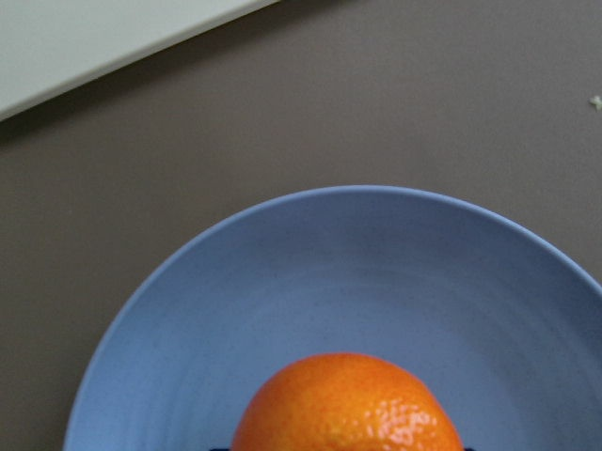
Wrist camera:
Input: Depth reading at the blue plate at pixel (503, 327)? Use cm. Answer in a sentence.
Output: The blue plate at pixel (503, 327) lies at roughly 17.5 centimetres from the camera.
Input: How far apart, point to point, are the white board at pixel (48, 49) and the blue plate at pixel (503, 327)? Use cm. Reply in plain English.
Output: Straight-line distance, the white board at pixel (48, 49) to the blue plate at pixel (503, 327): 25.4 centimetres.
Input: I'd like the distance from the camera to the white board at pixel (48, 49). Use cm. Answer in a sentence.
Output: The white board at pixel (48, 49) appears at a camera distance of 22.3 centimetres.
